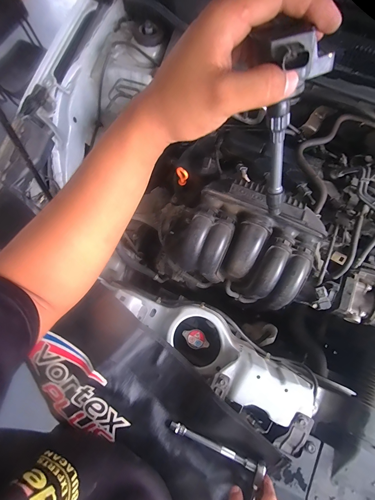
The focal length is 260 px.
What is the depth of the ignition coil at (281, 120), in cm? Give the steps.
Endpoints: (283, 32), (277, 214)
Physical size ≈ 17.3 cm
Size in pixels = √((283 - 277)² + (214 - 32)²) = 182 px
Depth = focal length × physical size / size in pixels = 260 × 17.3 / 182 = 24.7 cm
